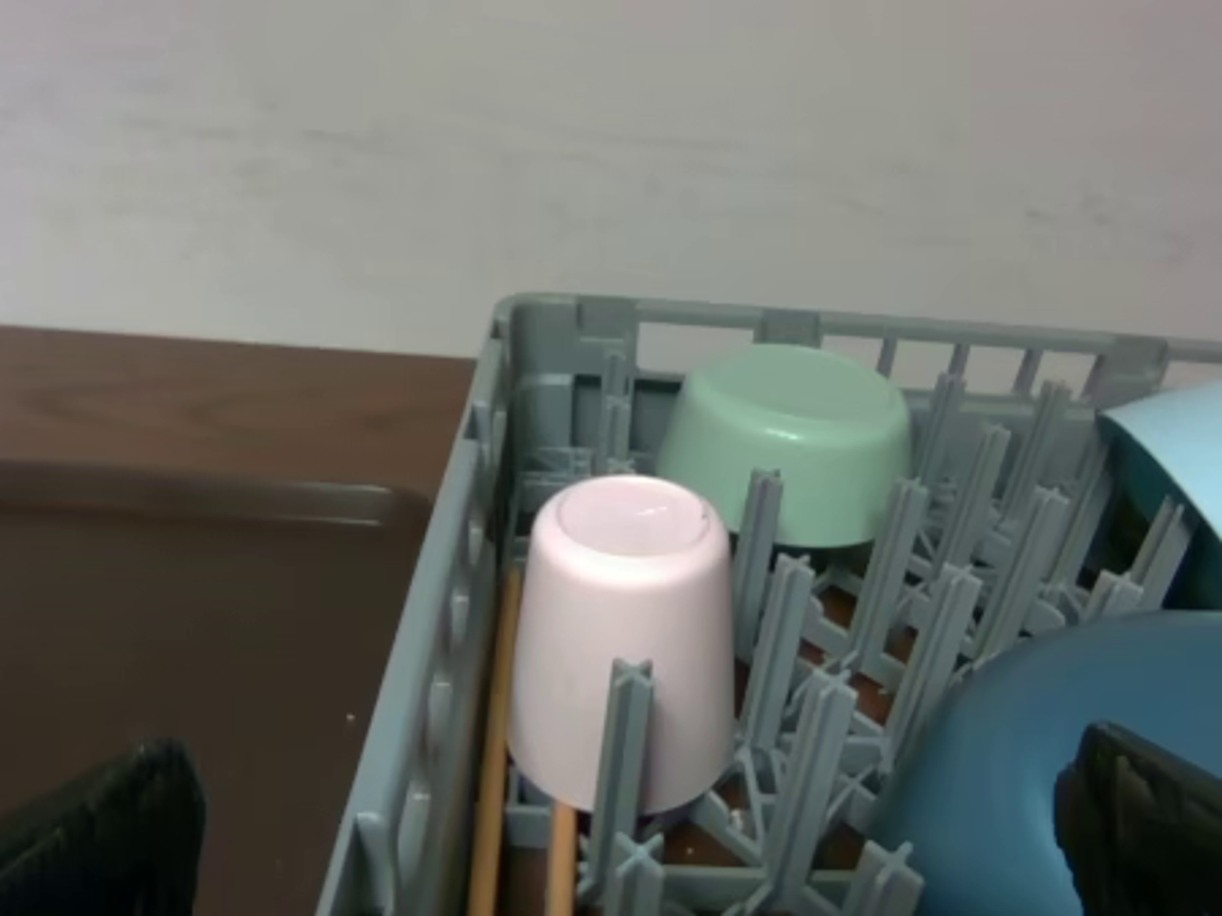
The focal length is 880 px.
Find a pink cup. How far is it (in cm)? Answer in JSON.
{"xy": [627, 597], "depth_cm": 23.9}
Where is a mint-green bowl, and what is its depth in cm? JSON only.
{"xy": [789, 410], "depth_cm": 35.9}
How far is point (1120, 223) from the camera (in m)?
0.576
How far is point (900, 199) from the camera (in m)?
0.569
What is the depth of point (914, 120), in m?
0.546
